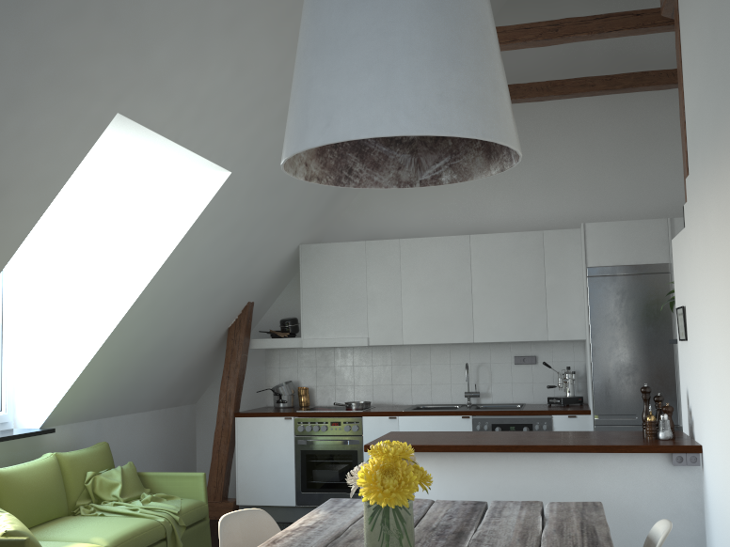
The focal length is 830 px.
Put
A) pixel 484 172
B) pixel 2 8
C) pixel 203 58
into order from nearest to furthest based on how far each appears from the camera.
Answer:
pixel 484 172, pixel 2 8, pixel 203 58

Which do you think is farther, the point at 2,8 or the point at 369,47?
the point at 2,8

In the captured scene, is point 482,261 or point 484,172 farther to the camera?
point 482,261

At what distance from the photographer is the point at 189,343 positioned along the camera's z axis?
22.2 ft

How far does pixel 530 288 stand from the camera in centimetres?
687

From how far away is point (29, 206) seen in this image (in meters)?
3.91

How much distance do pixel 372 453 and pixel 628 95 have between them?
5739 millimetres

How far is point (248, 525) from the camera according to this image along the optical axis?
325 centimetres

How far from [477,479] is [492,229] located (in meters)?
3.48

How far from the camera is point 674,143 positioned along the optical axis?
7.15 metres

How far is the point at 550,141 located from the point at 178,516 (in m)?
4.46

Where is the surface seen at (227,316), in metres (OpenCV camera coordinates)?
(-1.17, 0.36, 7.07)

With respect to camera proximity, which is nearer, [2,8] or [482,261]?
[2,8]

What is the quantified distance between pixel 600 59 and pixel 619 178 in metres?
1.07

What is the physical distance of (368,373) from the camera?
759cm

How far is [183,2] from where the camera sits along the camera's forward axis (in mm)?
3856

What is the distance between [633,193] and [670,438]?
11.0 feet

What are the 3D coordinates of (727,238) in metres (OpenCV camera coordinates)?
(1.39, -0.13, 3.22)

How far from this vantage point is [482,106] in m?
2.19

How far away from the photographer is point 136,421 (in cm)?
683

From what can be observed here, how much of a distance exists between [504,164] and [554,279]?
445 centimetres

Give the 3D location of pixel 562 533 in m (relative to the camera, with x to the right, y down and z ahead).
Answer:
(0.66, 0.88, 2.82)

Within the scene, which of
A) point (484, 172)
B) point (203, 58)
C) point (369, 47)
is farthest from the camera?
point (203, 58)
